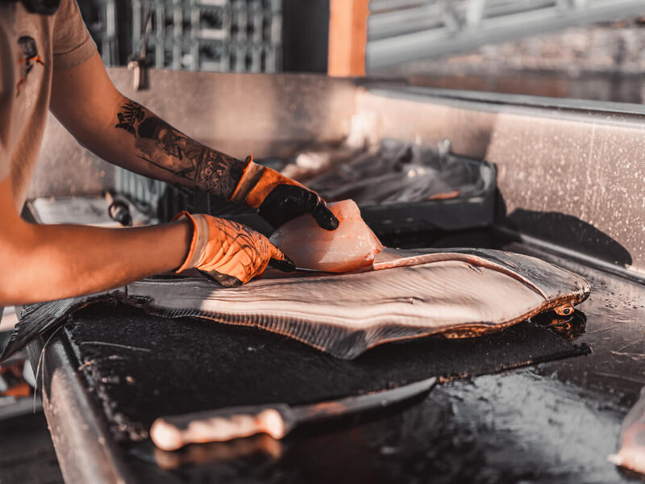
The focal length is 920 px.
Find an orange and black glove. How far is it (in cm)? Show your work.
Position in the image: (229, 250)
Edges: (176, 219), (293, 268)
Apparent size = sqrt((293 - 176)**2 + (268 - 219)**2) = 127 px
Physical size ~ 17.8 cm
Distance from the camera = focal length * physical size / apparent size = 920 * 17.8 / 127 = 128.9 cm
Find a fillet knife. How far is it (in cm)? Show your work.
Position in the image: (268, 418)
Edges: (150, 435), (430, 389)
Apparent size = sqrt((430 - 150)**2 + (435 - 389)**2) = 284 px
Physical size ~ 32.5 cm
Distance from the camera = focal length * physical size / apparent size = 920 * 32.5 / 284 = 105.3 cm
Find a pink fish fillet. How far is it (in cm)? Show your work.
Position in the image: (329, 242)
Edges: (271, 241), (379, 241)
Apparent size = 379 - 271 = 108 px
Physical size ~ 17.2 cm
Distance from the camera = focal length * physical size / apparent size = 920 * 17.2 / 108 = 146.5 cm
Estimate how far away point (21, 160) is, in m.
1.168
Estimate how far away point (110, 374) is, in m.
1.152
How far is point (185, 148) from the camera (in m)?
1.508
